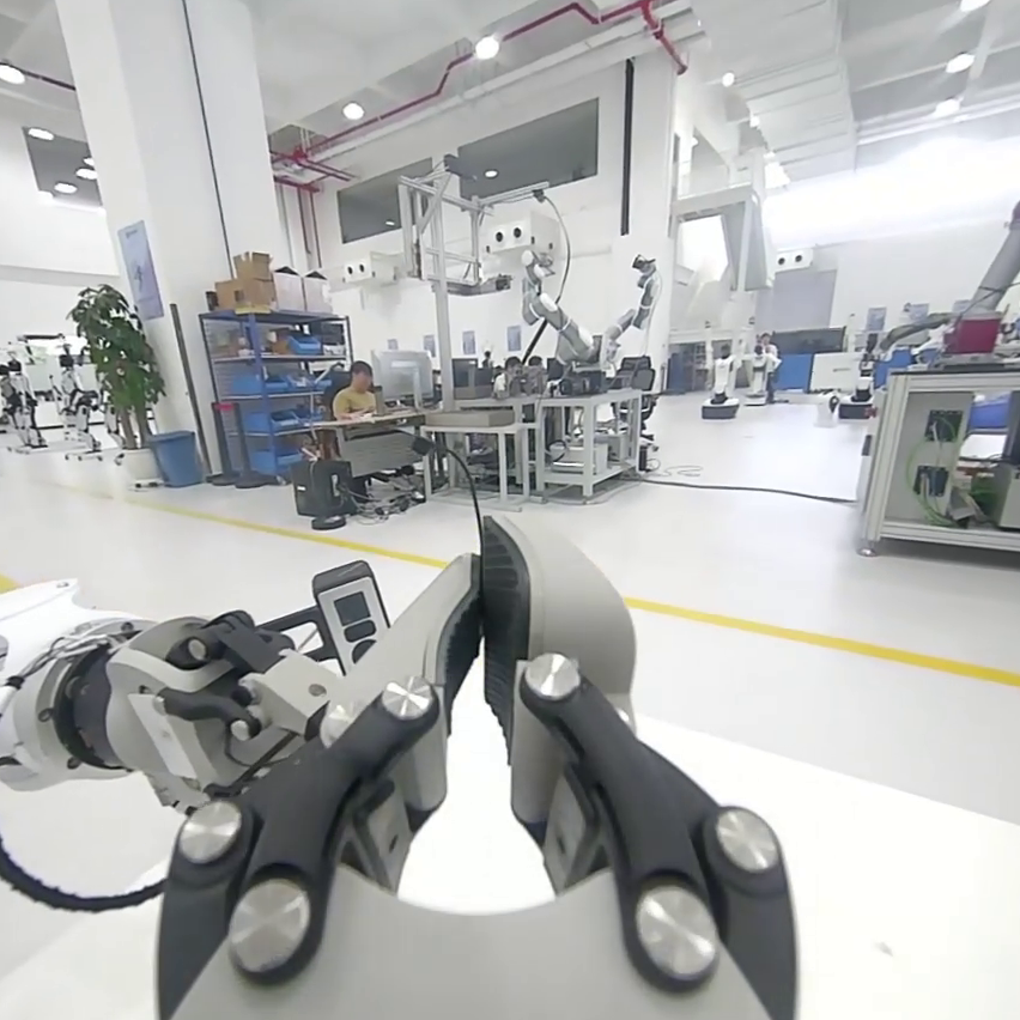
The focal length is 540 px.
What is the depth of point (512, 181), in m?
6.42
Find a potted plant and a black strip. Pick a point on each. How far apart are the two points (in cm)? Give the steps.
Potted plant: at (104, 320), depth ≈ 465.6 cm
Black strip: at (626, 61), depth ≈ 555.1 cm
Gap across the image ≈ 570.1 cm
Depth gap = 555.1 - 465.6 = 89.5 cm
Straight-line distance = sqrt(gap across the image^2 + depth gap^2) = sqrt(570.1^2 + 89.5^2) = 577.1 cm
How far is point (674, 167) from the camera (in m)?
5.77
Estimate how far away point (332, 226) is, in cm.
709.6
